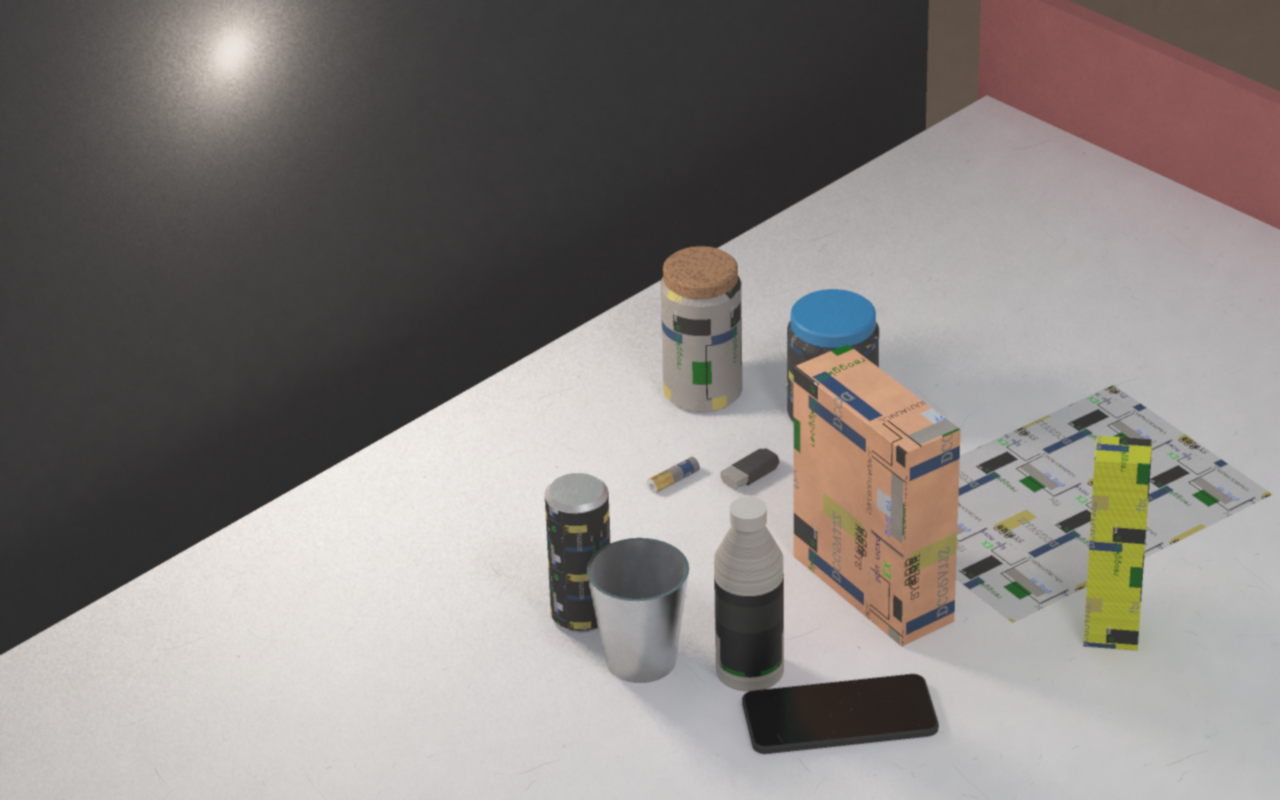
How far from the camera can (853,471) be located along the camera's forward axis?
115.16 inches

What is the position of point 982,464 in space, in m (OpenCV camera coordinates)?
(0.305, 0.058, 3.166)

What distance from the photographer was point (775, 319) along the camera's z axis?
336.2 cm

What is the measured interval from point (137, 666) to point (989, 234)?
992 mm

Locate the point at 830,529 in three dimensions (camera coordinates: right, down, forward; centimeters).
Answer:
(16.0, 10.9, 299.2)

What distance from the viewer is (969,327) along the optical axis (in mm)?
3343

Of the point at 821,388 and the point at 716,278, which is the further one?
the point at 716,278

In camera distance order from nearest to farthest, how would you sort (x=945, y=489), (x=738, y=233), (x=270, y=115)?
(x=945, y=489), (x=270, y=115), (x=738, y=233)

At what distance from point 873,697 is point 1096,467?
262mm

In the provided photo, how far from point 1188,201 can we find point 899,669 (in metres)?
0.783

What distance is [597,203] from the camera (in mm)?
3466

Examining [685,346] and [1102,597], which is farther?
[685,346]

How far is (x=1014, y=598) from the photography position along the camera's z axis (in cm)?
301.0

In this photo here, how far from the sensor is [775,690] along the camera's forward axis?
2.908 m

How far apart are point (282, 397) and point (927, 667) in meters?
0.685

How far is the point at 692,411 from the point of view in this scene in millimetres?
3242

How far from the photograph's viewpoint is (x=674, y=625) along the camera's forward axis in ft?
9.533
